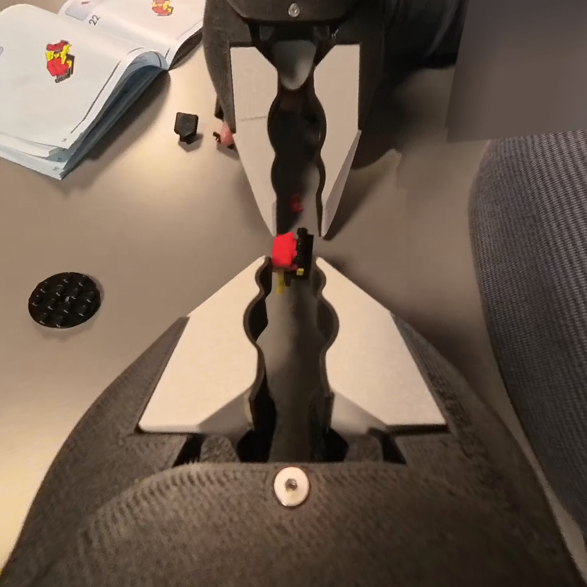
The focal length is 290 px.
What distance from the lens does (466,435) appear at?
0.062 metres

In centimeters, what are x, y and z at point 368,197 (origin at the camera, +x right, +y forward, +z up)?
(5.8, 22.2, 7.5)

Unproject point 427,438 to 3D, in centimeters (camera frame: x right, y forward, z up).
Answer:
(2.9, 6.2, -3.1)

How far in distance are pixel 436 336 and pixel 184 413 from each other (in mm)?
167

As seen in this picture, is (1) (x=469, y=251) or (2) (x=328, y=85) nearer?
(2) (x=328, y=85)

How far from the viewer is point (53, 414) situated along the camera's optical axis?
138mm

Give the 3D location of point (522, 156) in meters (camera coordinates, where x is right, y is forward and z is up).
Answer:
(0.137, 0.170, 0.082)

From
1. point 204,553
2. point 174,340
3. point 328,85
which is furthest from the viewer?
point 328,85

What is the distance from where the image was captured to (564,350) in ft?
0.448

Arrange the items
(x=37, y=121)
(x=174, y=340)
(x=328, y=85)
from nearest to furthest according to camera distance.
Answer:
(x=174, y=340) → (x=328, y=85) → (x=37, y=121)

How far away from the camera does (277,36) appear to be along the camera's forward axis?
0.521 ft

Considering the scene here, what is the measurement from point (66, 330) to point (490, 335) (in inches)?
9.95

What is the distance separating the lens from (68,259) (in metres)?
0.167

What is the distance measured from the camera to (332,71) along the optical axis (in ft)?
0.513

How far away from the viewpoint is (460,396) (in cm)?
7.0

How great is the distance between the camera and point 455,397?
2.75 inches

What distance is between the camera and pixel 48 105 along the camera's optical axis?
191 millimetres

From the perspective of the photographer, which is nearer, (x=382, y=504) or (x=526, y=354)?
(x=382, y=504)

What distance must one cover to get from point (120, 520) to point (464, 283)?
223 millimetres

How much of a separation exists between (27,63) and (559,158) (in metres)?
0.334

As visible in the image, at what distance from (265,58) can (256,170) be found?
0.057 meters
